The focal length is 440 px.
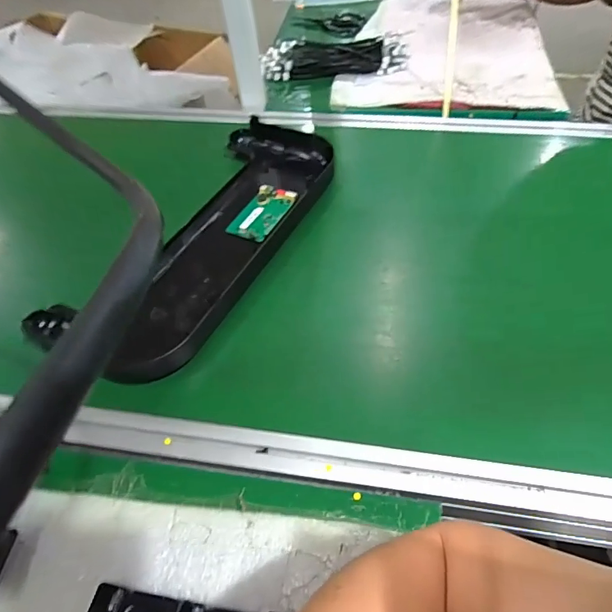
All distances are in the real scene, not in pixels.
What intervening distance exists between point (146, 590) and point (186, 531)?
0.172 ft

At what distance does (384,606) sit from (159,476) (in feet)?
0.904

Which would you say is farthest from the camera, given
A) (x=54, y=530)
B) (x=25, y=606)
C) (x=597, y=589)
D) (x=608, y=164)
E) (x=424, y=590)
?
(x=608, y=164)

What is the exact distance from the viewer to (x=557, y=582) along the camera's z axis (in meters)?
0.182

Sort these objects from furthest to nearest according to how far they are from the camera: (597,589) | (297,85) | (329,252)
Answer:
1. (297,85)
2. (329,252)
3. (597,589)

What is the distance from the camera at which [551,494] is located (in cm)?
37.5

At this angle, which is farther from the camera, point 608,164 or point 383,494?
point 608,164

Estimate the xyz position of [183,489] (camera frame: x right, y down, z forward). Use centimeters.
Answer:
(-11.5, 17.6, 40.0)

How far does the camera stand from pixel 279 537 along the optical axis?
359 mm

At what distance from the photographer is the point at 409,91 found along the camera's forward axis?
0.880m

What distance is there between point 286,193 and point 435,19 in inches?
26.60

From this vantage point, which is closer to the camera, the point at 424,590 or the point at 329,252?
the point at 424,590

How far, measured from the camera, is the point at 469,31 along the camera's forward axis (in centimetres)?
105.0

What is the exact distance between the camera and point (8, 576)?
35.5 centimetres

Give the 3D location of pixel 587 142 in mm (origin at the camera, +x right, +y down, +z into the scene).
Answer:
(497, -281, 784)

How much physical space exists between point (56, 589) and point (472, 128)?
0.901m

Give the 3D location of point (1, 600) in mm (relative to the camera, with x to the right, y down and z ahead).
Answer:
(-252, 246, 347)

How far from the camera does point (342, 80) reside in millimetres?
938

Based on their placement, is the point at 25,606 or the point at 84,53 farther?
the point at 84,53

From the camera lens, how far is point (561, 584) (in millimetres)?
180

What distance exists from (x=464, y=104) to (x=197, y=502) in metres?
0.809

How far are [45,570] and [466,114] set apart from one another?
0.906 metres

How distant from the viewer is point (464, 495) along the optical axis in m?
0.384
